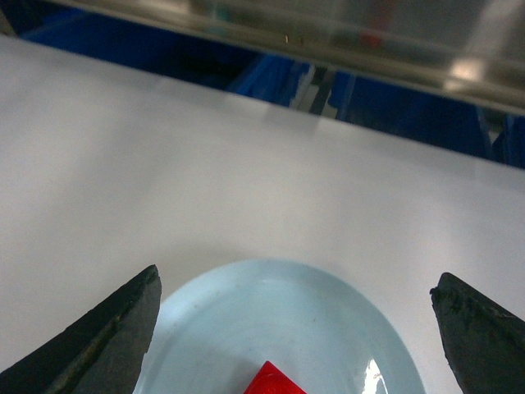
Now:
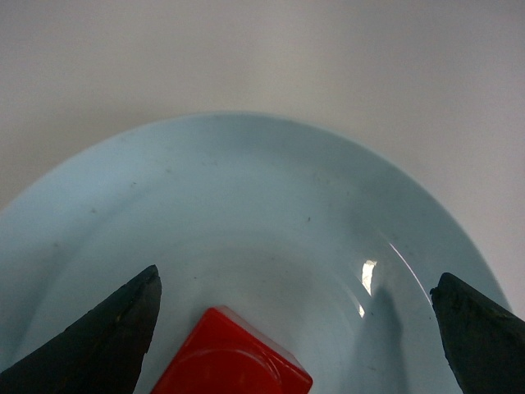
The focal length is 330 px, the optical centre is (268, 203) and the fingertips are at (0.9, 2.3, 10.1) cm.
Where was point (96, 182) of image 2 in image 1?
[199, 291]
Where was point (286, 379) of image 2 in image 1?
out of view
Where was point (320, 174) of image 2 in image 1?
[321, 294]
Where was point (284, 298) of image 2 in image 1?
[299, 366]
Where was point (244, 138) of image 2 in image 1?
[281, 271]
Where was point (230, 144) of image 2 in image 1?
[272, 274]
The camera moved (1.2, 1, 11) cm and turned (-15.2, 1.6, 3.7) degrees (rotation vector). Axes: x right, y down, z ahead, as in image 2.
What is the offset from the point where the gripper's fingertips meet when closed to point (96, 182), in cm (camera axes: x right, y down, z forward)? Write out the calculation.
In image 1: (199, 291)
Lens distortion: small
With the camera's turn undone = (199, 291) rotated by (15.2, -1.6, -3.7) degrees = (195, 206)
Disparity in x = 195 - 96 = 99 px
Pixels from centre = 195 - 268 = -73 px
Depth = (focal length · move right - pixels from centre · move ahead) / disparity = (330 · 1.2 - (-73) · 11) / 99 = (396 - (-803)) / 99 = 1199 / 99 = 12.1 cm
Right of the camera = (x - centre x) · depth / focal length = (96 - 268) · 12.1 / 330 = -6.3 cm
Down from the camera = (y - centre y) · depth / focal length = (182 - 203) · 12.1 / 330 = -0.8 cm
Offset = (right, down, depth) - fingertips = (-6.3, -0.8, 12.1) - (0.9, 2.3, 10.1) = (-7.2, -3.1, 2.0) cm
Between the fingers? no
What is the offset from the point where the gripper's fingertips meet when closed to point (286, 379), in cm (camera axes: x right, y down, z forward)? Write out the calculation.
In image 1: out of view, so can't triangulate
Depth ≈ 9.7 cm
Right of the camera = (x - centre x) · depth / focal length = (286 - 268) · 9.7 / 330 = 0.5 cm
Down from the camera = (y - centre y) · depth / focal length = (379 - 203) · 9.7 / 330 = 5.2 cm
Offset = (right, down, depth) - fingertips = (0.5, 5.2, 9.7) - (0.9, 2.3, 10.1) = (-0.4, 2.9, -0.4) cm
Between the fingers? no
